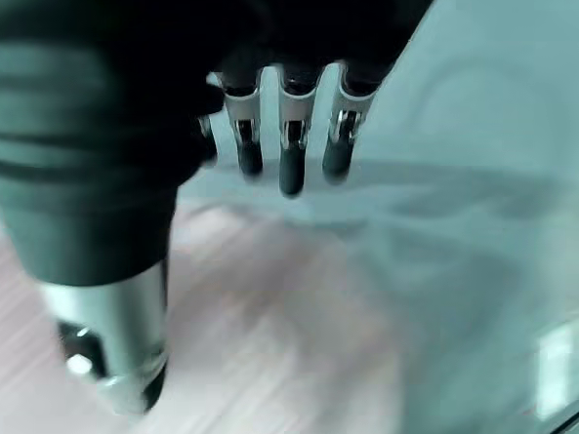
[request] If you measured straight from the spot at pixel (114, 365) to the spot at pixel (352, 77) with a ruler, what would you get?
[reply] 108 mm
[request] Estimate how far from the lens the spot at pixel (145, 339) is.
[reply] 75 mm
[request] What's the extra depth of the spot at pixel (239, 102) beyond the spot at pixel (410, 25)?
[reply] 47 mm
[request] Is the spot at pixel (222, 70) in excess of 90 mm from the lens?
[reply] no
